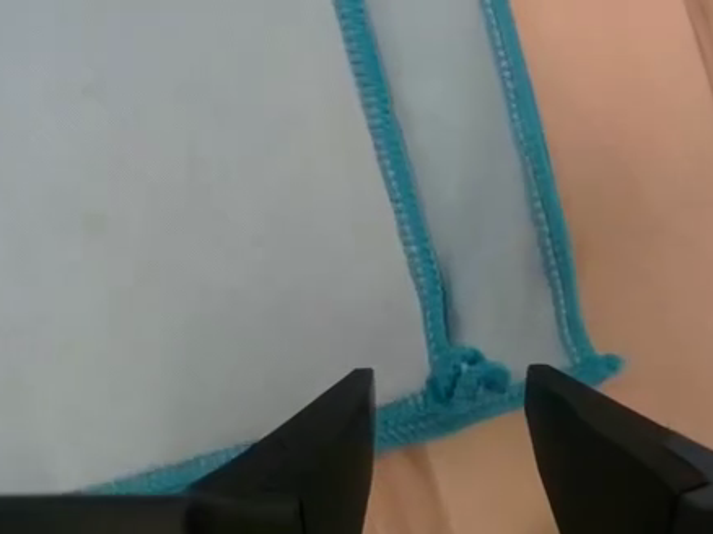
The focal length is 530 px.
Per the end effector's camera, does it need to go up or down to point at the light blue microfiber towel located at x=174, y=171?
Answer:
Looks like up.
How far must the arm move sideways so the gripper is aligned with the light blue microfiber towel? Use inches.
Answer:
Probably 2.5 inches to the left.
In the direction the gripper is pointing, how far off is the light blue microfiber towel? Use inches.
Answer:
The light blue microfiber towel is 1.3 inches ahead.
